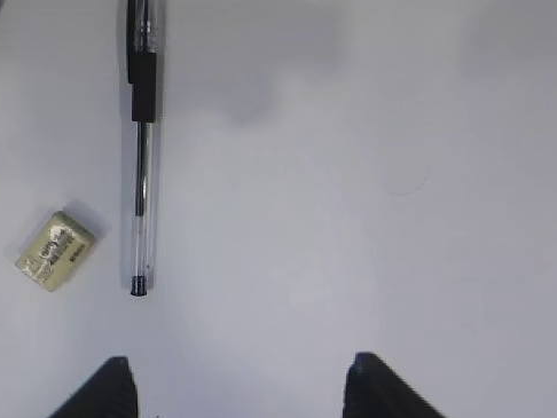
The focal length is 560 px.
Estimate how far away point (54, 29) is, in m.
0.25
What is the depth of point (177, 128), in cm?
26.1
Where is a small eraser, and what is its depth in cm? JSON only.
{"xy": [53, 257], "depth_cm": 26.4}
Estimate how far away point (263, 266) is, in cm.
27.5
